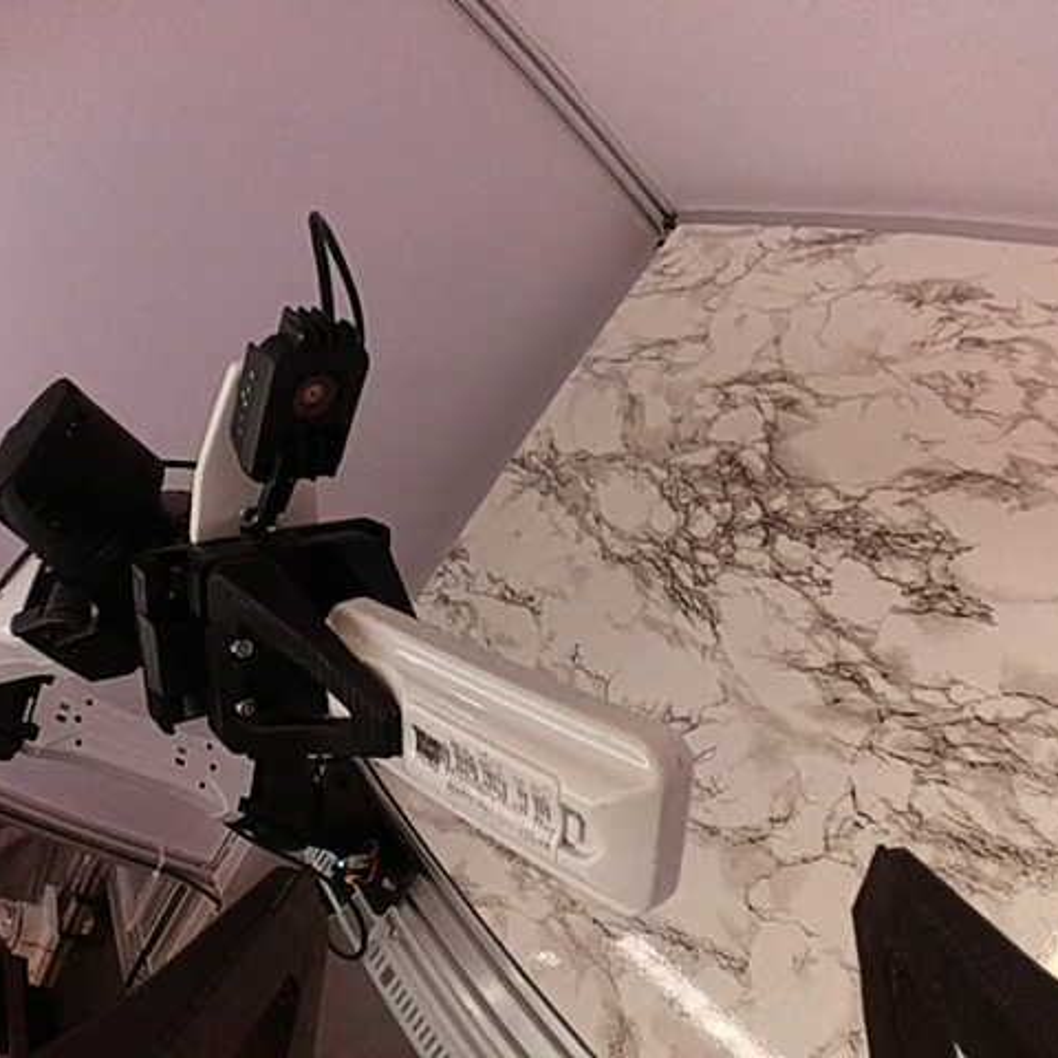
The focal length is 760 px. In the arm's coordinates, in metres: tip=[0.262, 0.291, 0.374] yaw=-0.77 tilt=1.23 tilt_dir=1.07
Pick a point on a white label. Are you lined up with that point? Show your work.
White label: at (516, 799)
Spot straight below the gripper: (986, 959)
Offset right in the image ≈ -0.052 m
Offset up in the image ≈ 0.037 m
Image right, in the arm's axes = (cos(yaw), sin(yaw)) = (cos(-0.77), sin(-0.77)) = (0.718, -0.696)
Image up, in the arm's axes = (-sin(yaw), cos(yaw)) = (0.696, 0.718)
Move = offset right × image right + offset up × image up = -0.052 × (0.718, -0.696) + 0.037 × (0.696, 0.718) = (-0.012, 0.063) m
New position = tip + move = (0.262, 0.291) + (-0.012, 0.063) = (0.250, 0.354) m
Length of the move = √((-0.012)² + 0.063²) = 0.064 m
Lined up (within 0.02 m)? 0.064 ≥ 0.02, so no
